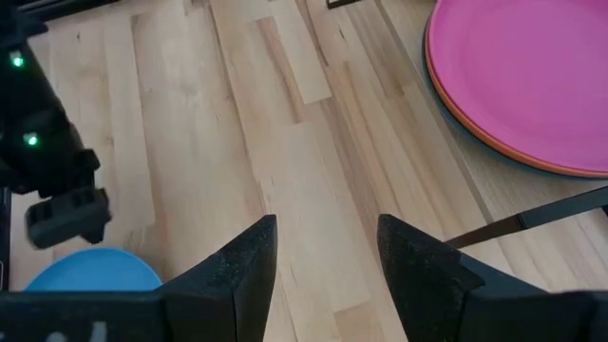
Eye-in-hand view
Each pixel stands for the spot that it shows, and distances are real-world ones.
Point (310, 67) and point (429, 232) are 0.282m apart.
The distance between the camera and point (146, 207) comes out to 0.404m.
Relative to the camera, point (310, 67) sits at a depth of 0.458m.
The actual distance between point (284, 277) and point (442, 180) is close to 0.231m.
